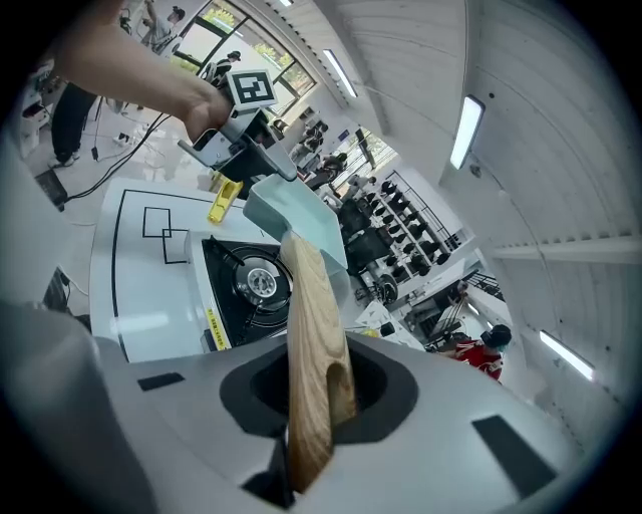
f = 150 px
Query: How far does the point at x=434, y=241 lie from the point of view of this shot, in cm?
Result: I'd estimate 255.1 centimeters.
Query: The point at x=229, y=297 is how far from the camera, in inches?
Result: The point at x=229, y=297 sits about 9.3 inches away.
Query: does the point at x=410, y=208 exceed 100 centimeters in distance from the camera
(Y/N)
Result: Y
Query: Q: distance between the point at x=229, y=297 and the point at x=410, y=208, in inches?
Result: Best guess: 130.6 inches.
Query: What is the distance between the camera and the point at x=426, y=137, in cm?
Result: Its depth is about 206.3 centimeters.
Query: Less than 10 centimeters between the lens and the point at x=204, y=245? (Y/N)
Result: N
